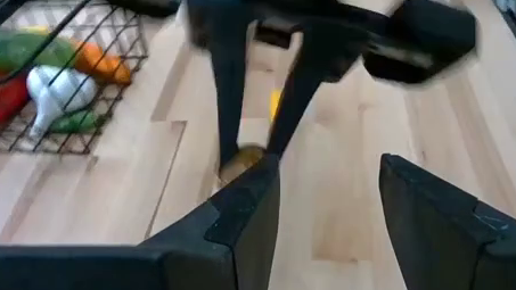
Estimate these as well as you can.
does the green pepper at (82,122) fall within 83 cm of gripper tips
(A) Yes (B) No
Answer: (A) Yes
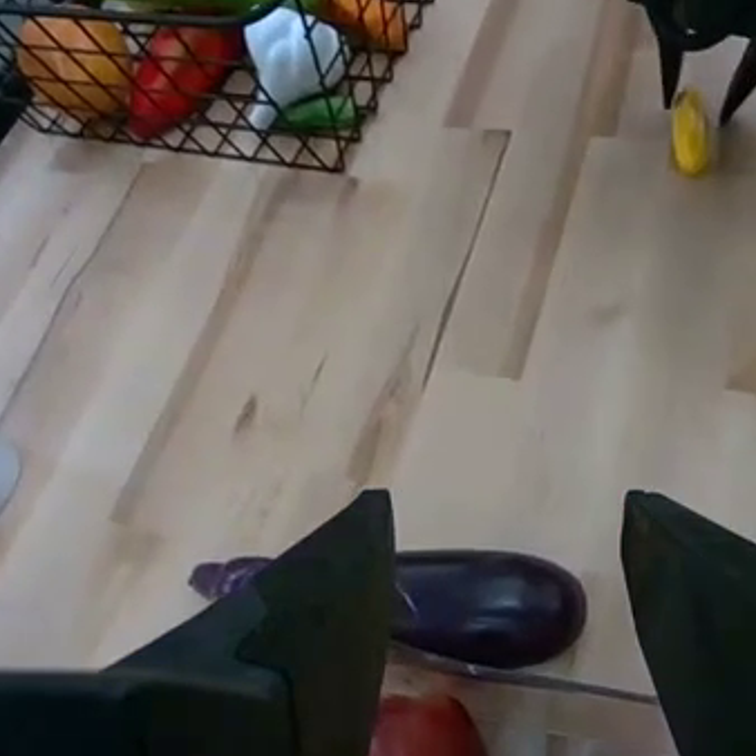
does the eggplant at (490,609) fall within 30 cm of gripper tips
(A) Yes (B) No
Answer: (A) Yes
